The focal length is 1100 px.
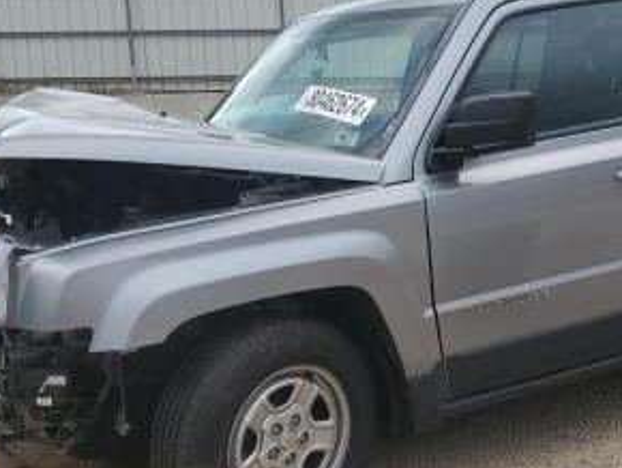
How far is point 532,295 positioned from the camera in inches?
163

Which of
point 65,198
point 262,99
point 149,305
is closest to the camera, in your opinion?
point 149,305

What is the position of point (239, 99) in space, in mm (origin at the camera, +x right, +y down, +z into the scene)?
(-315, -592, 4942)

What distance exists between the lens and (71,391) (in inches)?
141

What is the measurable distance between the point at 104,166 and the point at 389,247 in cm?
104

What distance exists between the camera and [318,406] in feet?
12.7

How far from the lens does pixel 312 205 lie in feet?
12.4

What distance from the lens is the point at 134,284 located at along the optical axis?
135 inches

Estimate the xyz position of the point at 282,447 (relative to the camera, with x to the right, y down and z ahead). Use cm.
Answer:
(-10, 73, 375)

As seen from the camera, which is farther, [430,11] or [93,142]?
[430,11]

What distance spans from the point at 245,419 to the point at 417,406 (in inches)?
27.4

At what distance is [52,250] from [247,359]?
71 centimetres

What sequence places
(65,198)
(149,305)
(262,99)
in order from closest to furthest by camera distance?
(149,305)
(65,198)
(262,99)

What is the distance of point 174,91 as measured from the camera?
25.1m

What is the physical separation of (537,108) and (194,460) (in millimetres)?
1812

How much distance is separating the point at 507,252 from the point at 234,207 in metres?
1.04

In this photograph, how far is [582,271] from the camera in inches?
167

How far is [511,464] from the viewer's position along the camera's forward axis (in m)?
4.46

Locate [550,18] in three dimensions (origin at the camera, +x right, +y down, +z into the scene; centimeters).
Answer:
(95, -85, 434)

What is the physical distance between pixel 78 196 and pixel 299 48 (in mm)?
1403

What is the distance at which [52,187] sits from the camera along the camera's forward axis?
13.1 feet

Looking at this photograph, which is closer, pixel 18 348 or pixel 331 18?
pixel 18 348

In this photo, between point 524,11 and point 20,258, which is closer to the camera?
point 20,258
